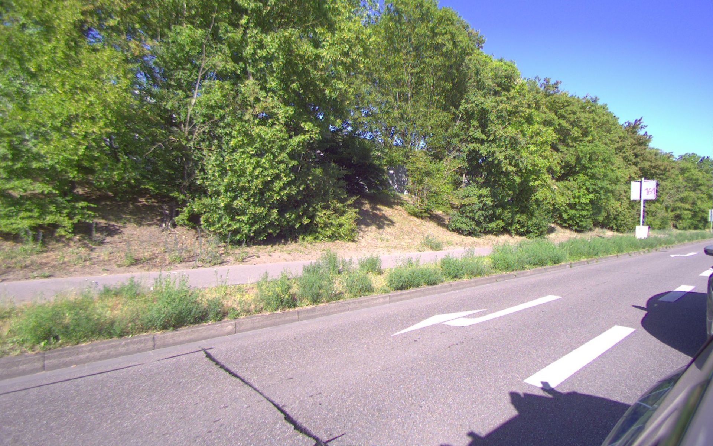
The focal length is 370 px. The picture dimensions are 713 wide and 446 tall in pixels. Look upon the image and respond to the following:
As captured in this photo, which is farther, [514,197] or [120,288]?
[514,197]

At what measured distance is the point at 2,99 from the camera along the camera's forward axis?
8005 mm

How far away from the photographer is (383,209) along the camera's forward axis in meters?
17.8

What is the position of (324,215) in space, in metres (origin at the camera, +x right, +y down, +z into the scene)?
(-0.92, -0.10, 12.39)

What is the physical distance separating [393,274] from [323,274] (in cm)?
144

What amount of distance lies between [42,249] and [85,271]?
1332 mm

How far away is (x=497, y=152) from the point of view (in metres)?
16.2

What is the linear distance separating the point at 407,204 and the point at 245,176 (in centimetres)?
1061

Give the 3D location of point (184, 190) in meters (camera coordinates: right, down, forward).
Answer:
(-5.68, -0.94, 12.51)

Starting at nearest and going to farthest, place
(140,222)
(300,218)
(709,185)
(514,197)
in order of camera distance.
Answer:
(140,222)
(300,218)
(514,197)
(709,185)

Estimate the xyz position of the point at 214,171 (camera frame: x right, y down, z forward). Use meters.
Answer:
(-3.70, -1.22, 9.90)

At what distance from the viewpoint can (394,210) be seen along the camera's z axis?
1817 centimetres

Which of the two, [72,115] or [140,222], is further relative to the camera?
[140,222]

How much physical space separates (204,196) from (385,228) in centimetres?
773

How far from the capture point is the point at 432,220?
1842 cm

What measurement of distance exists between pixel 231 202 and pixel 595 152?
90.8 feet

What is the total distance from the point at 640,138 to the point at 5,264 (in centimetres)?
4779

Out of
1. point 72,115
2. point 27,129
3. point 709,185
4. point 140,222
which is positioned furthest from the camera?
point 709,185

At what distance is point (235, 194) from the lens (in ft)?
33.8

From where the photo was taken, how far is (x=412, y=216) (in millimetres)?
18222

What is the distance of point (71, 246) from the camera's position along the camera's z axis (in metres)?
8.32

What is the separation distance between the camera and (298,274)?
26.8 ft

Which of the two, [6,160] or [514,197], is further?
[514,197]
